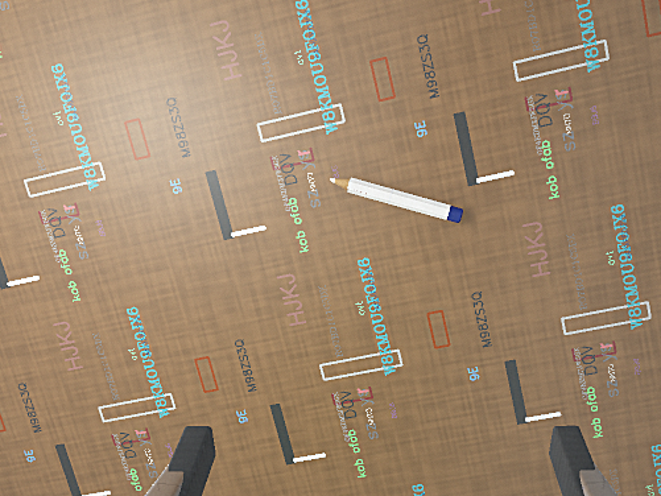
| the pencil at (400, 198) z-depth (inches) | 15.3 |
| the surface at (455, 83) distance from lens (inches) | 14.9 |
| the surface at (100, 27) distance from viewpoint (inches) | 16.4 |
| the surface at (537, 327) z distance from camera (inches) | 15.5 |
| depth at the surface at (293, 44) (inches) | 15.5 |
| Distance (the pencil at (400, 198), the surface at (612, 137)) (inches) | 5.6 |
| depth of the surface at (314, 38) (inches) | 15.4 |
